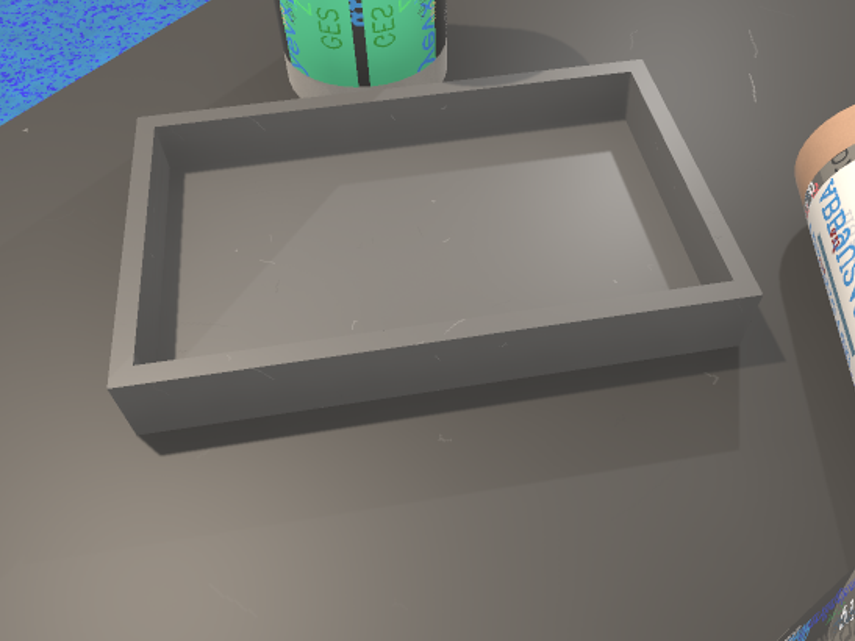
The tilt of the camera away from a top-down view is 36°.
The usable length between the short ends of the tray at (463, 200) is 16.8 cm.
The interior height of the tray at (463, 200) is 1.9 cm.
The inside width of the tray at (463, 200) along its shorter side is 9.7 cm.
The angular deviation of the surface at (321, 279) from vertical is 90°.
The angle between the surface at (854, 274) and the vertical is 18°.
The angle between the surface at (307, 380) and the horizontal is 90°.
